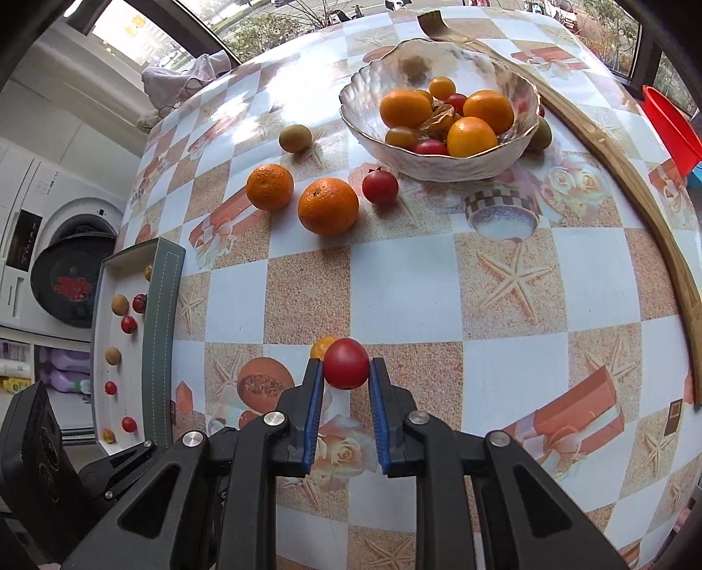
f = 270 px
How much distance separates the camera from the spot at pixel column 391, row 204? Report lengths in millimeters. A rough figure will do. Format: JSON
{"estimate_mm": 167}
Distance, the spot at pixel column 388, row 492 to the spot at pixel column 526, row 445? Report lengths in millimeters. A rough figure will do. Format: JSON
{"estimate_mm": 87}
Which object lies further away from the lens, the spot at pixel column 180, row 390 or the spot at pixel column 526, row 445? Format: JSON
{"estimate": "spot at pixel column 180, row 390"}
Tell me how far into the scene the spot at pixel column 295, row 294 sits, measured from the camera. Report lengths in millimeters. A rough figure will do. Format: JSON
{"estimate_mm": 181}
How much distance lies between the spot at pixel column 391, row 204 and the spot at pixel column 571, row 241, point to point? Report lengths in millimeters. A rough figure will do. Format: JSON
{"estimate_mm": 121}
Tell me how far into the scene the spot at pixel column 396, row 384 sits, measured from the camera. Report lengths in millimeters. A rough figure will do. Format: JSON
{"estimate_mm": 146}
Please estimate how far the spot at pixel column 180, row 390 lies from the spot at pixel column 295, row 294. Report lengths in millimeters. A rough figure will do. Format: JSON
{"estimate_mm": 156}
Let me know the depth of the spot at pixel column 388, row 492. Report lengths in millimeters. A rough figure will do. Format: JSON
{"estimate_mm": 133}
